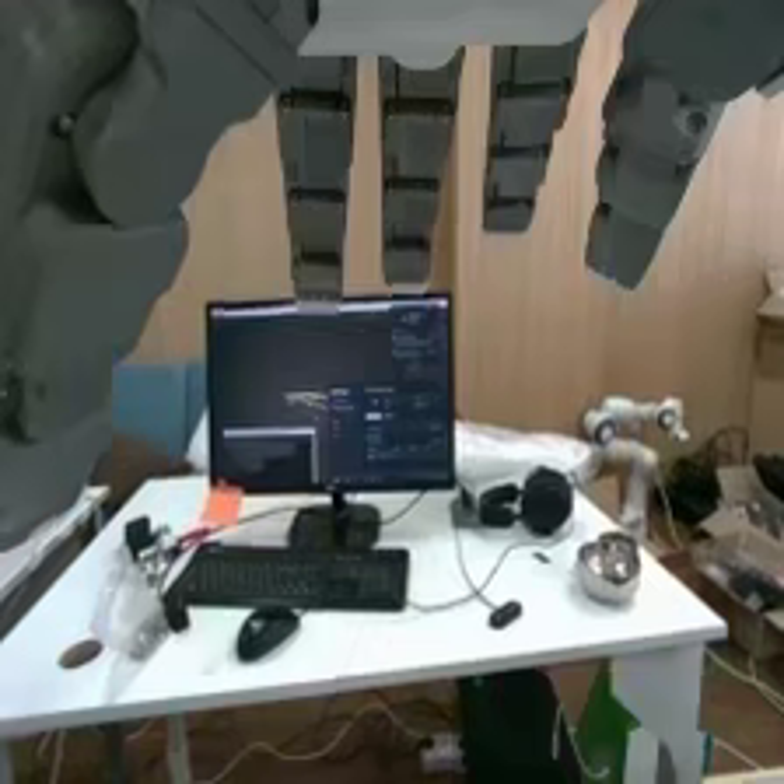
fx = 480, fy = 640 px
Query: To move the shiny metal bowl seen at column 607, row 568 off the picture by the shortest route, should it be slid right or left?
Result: right
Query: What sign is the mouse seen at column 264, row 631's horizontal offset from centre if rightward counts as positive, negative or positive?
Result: negative
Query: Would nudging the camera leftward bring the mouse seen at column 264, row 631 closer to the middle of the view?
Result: yes
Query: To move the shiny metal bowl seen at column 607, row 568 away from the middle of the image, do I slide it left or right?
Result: right
